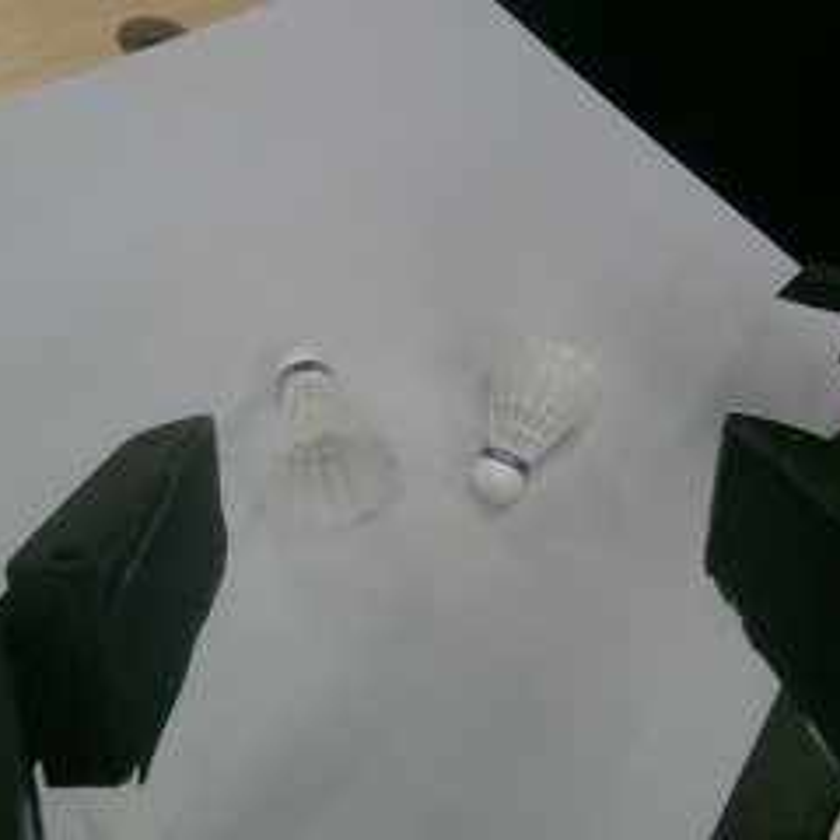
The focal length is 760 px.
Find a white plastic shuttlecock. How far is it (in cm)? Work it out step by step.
Pixel: (334, 463)
Edges: (276, 430), (390, 448)
Apparent size = √((390 - 276)² + (448 - 430)²) = 115 px
True size ≈ 5.5 cm
Depth = focal length × true size / apparent size = 760 × 5.5 / 115 = 36.3 cm
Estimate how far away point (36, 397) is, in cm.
32.5
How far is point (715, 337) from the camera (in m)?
0.492
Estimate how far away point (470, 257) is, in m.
0.451
